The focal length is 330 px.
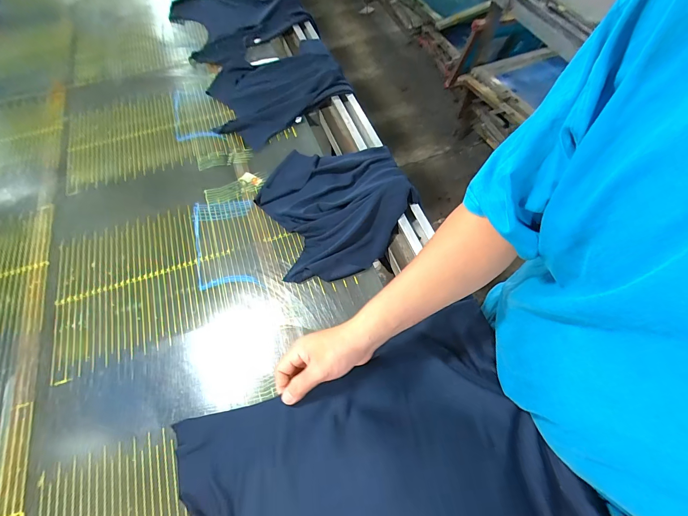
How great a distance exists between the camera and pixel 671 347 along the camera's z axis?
218 millimetres

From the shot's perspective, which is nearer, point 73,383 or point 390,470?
point 390,470

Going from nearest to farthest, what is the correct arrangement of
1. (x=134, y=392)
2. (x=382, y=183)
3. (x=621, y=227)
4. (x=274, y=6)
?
(x=621, y=227)
(x=134, y=392)
(x=382, y=183)
(x=274, y=6)

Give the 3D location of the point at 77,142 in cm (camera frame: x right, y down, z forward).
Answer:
(-61.0, -26.5, 76.2)

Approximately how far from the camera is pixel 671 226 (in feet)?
0.659

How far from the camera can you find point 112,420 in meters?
0.485

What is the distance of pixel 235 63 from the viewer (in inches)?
33.96

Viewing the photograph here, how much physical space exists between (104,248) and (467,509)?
0.697m

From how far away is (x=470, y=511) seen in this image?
0.367 m

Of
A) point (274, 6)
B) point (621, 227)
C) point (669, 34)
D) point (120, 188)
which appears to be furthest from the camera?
point (274, 6)

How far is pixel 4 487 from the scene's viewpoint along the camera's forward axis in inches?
17.81

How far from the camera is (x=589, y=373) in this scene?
29.2 cm

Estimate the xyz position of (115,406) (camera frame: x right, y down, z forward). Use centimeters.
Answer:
(-33.9, 22.1, 49.4)

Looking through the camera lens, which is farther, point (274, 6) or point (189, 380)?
point (274, 6)

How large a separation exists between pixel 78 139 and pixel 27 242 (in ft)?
0.894

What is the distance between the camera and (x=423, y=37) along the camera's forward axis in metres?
1.698

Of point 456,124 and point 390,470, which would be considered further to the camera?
point 456,124

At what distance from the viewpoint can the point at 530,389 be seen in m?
0.372

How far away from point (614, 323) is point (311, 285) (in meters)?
0.416

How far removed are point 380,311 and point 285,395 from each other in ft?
0.533

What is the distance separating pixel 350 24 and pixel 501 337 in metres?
2.249

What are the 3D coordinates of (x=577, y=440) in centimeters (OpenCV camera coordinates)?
(22.4, 17.5, 32.0)

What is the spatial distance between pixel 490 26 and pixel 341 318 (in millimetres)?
1427
